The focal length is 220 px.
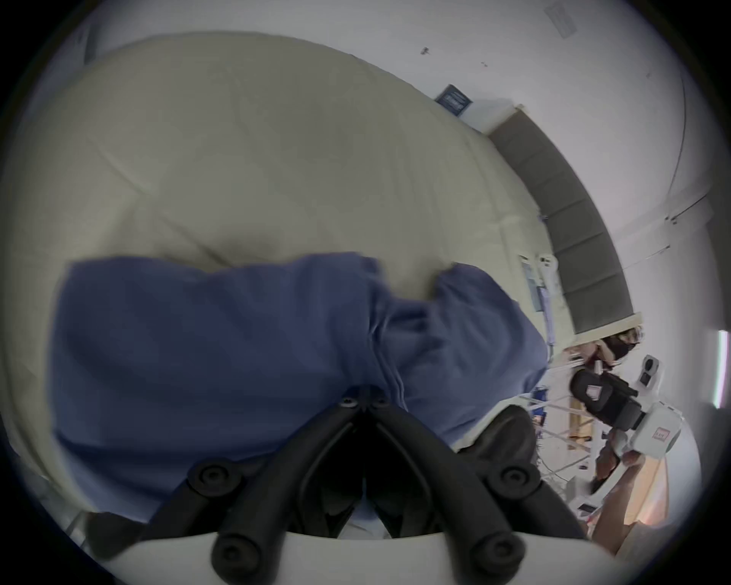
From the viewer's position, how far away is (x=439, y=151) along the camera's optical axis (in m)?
0.406

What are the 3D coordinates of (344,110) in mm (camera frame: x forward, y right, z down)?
(238, -30, -264)

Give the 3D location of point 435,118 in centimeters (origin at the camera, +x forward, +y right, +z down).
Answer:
(54.0, 23.2, -57.9)

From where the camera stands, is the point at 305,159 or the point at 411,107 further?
the point at 411,107

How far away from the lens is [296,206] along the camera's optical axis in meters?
0.152

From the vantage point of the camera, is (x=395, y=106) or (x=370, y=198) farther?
(x=395, y=106)

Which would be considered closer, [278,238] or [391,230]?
[278,238]

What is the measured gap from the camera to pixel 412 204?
0.849 feet

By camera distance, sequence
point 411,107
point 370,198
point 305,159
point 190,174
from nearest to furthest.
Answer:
point 190,174 → point 305,159 → point 370,198 → point 411,107

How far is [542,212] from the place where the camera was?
0.661m

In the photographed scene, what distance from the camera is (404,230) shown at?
0.758 ft

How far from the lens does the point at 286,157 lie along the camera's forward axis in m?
0.155

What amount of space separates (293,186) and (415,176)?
21.3 centimetres

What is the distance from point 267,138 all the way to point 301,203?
0.257ft

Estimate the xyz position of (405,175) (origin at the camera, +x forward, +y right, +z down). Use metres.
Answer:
(0.272, 0.055, -0.165)

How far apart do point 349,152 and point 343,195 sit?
7.3cm

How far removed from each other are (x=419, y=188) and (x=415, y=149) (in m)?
0.117

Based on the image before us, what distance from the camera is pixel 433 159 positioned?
1.196 ft

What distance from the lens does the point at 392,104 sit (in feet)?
1.204

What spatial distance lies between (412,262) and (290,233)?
0.130m

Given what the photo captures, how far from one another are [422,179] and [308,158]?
201 millimetres

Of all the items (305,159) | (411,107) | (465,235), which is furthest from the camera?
(411,107)

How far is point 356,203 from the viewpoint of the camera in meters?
0.195
